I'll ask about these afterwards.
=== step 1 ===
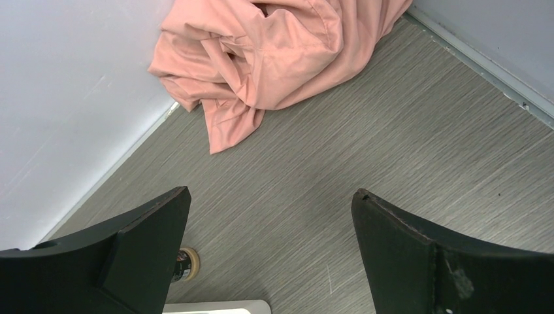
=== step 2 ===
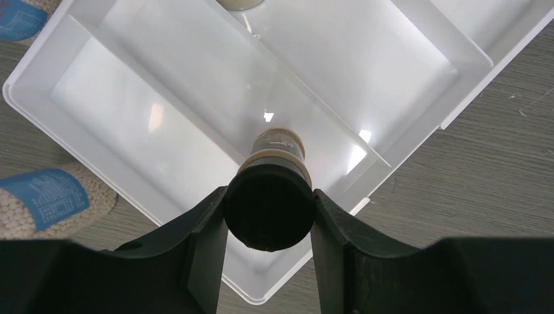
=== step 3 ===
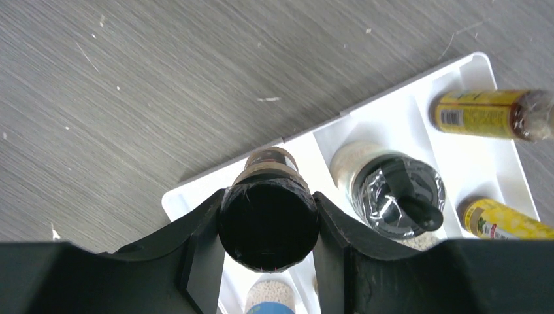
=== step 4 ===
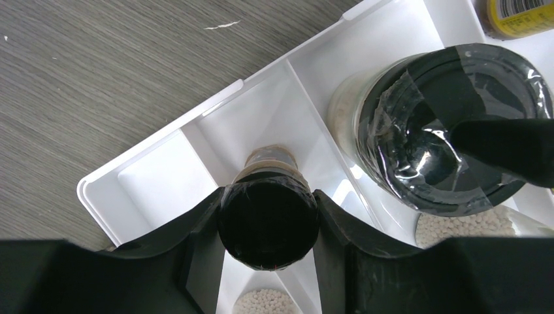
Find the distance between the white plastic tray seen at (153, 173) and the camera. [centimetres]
22.1
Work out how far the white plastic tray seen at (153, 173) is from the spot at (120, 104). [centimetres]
5.8
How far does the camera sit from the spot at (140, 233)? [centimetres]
21.6
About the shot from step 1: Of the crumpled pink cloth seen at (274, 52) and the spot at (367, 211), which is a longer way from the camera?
crumpled pink cloth seen at (274, 52)
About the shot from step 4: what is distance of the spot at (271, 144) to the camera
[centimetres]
21.3
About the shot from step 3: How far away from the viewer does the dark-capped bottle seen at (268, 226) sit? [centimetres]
11.1
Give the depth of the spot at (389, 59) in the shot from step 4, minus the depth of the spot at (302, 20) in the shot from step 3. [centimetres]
-8.9
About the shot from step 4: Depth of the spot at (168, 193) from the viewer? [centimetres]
22.4
